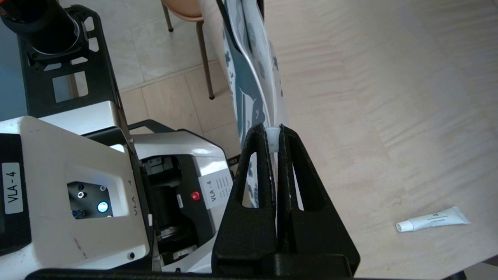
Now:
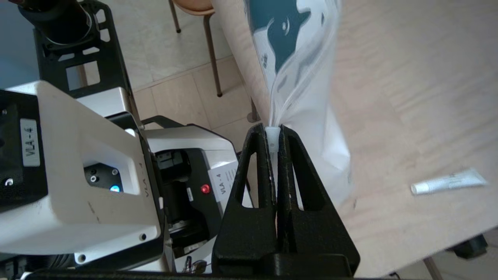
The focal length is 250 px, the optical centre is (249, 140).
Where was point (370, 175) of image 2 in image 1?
[358, 211]
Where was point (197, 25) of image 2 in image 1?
[190, 24]
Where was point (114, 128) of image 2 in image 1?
[102, 148]
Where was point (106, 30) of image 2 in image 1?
[94, 39]
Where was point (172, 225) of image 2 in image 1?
[161, 232]
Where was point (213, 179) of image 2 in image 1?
[203, 186]
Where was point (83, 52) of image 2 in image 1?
[71, 62]
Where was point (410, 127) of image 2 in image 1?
[398, 164]
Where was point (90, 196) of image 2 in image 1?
[76, 231]
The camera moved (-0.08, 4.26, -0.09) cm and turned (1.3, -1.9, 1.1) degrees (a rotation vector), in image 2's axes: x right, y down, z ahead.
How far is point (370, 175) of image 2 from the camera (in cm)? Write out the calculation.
Match in image 1: (358, 211)
Lens distortion: small
Without the rotation = (358, 211) rotated by (-1.3, 1.9, -1.1) degrees = (370, 216)
Disparity in y = 216 − 175 = 41 px
Pixels from centre = 216 − 140 = 76 px
Depth = (focal length × move down − pixels from centre × move ahead) / disparity = (250 × 4.26 − 76 × (-0.09)) / 41 = (1065 − (-6.84)) / 41 = 1071.84 / 41 = 26.1 cm
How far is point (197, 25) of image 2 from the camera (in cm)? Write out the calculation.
Match in image 1: (190, 24)
Lens distortion: small
Without the rotation = (190, 24) rotated by (-1.3, 1.9, -1.1) degrees = (197, 33)
Disparity in y = 33 − 25 = 8 px, too small to triangulate
Estimated depth ≈ 127.1 cm
